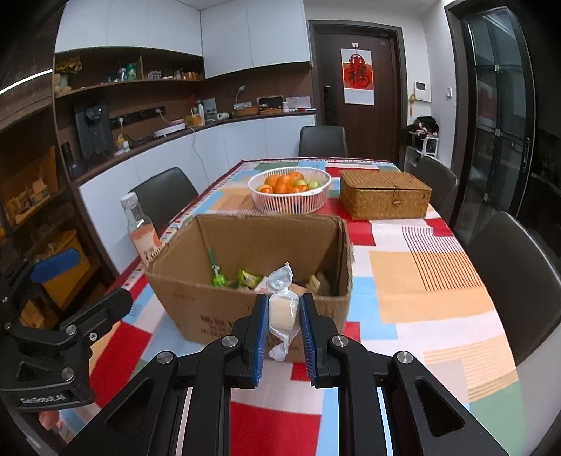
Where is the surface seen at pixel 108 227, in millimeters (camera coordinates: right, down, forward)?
(-864, -72, 808)

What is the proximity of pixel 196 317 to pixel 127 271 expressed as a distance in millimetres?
374

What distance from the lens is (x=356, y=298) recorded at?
0.35 meters

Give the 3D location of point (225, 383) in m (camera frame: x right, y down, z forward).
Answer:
(-0.019, 0.047, 0.059)

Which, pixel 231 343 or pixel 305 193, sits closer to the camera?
pixel 231 343

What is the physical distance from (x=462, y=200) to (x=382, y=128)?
117.4 centimetres

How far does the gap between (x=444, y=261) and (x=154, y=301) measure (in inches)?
24.84

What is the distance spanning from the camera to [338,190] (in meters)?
0.72

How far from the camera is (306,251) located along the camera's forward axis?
324 millimetres

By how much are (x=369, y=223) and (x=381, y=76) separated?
221.9 centimetres

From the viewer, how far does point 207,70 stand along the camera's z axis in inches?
58.87

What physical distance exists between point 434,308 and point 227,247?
37.8cm

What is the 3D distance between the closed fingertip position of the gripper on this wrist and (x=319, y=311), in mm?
62

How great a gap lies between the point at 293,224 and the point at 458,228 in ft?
6.74

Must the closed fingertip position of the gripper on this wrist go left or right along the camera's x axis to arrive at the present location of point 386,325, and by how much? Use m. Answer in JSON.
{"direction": "right", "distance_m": 0.161}

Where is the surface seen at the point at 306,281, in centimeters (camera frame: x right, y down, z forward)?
(3.7, 6.7, 35.8)

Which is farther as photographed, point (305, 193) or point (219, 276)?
point (305, 193)

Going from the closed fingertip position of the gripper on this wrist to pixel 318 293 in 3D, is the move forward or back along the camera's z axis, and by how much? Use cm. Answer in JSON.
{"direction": "forward", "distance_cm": 15.9}

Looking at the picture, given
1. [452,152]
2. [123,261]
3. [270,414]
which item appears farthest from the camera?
[452,152]

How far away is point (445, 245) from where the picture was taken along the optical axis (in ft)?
1.41

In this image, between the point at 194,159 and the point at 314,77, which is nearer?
the point at 194,159

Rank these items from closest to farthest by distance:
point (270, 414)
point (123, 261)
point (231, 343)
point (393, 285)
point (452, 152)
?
point (231, 343)
point (270, 414)
point (393, 285)
point (123, 261)
point (452, 152)

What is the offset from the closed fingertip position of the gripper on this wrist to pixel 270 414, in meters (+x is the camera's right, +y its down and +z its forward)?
(-0.017, 0.180, 0.077)

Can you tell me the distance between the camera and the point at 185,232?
0.30m

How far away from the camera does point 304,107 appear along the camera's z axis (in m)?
1.83

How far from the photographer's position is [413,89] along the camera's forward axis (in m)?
1.50

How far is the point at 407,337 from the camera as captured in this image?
271 millimetres
